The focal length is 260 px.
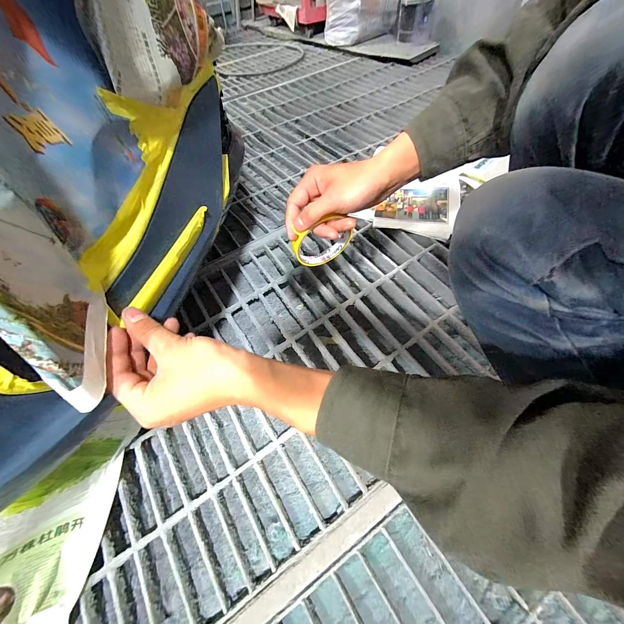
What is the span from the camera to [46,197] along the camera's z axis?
17.8 cm

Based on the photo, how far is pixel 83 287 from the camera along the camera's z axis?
0.628 ft

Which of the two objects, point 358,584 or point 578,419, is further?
point 358,584

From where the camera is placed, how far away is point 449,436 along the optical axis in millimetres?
153

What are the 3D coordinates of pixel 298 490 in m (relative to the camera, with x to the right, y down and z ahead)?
(-0.022, 0.280, 0.415)

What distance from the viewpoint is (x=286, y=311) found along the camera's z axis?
609 mm

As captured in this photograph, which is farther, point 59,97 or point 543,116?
point 543,116

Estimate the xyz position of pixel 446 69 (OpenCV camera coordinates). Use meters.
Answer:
(0.583, -1.054, 1.148)

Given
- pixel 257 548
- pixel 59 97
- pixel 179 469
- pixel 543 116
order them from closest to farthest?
1. pixel 59 97
2. pixel 543 116
3. pixel 257 548
4. pixel 179 469

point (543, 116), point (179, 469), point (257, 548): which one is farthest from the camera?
point (179, 469)

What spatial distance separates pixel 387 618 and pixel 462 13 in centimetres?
194.4

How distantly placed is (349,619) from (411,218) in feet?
2.321

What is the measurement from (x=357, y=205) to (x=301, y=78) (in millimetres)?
1394

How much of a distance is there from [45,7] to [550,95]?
0.347 meters

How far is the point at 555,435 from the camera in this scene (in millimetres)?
140

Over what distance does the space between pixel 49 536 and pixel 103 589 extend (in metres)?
0.109

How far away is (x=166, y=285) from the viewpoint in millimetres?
282

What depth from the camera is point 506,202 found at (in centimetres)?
20.3

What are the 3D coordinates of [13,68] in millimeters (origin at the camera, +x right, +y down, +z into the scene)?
(-167, -137, 148)

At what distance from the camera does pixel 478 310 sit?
23.0cm

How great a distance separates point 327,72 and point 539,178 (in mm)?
1491

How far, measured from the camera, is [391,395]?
0.181m

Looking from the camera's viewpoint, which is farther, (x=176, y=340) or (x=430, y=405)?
(x=176, y=340)
